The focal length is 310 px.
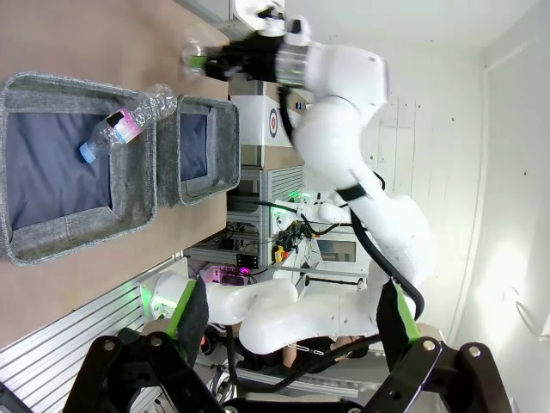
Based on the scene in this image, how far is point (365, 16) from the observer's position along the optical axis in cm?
245.8

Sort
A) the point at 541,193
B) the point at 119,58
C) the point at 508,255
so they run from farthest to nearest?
the point at 508,255 → the point at 541,193 → the point at 119,58

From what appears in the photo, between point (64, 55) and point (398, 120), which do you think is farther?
point (398, 120)

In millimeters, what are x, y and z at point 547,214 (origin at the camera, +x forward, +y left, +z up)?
(1594, -1886, -27)

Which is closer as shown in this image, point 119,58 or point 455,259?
point 119,58

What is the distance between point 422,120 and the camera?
2.912m

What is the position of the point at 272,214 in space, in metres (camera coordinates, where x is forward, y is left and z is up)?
(1.887, 0.032, -0.023)

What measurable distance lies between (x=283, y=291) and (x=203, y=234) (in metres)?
0.266

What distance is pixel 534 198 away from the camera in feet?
5.808

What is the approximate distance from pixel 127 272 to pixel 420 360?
581 millimetres

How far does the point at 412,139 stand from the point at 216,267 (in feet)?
7.546

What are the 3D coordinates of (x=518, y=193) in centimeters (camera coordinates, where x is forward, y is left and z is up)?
(202.6, -197.5, 14.5)

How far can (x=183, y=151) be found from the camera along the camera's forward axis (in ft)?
2.302

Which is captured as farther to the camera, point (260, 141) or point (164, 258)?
point (260, 141)

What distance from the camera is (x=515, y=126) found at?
2.055m

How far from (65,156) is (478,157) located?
3403 millimetres

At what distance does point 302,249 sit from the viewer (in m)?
2.540

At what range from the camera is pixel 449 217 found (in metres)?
2.999

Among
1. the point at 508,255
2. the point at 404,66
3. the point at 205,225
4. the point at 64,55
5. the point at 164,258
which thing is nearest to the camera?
the point at 64,55

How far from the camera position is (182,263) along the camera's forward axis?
97.6 centimetres

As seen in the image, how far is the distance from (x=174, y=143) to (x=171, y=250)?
0.272m

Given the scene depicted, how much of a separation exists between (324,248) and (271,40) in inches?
101.23

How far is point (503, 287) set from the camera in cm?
216.1
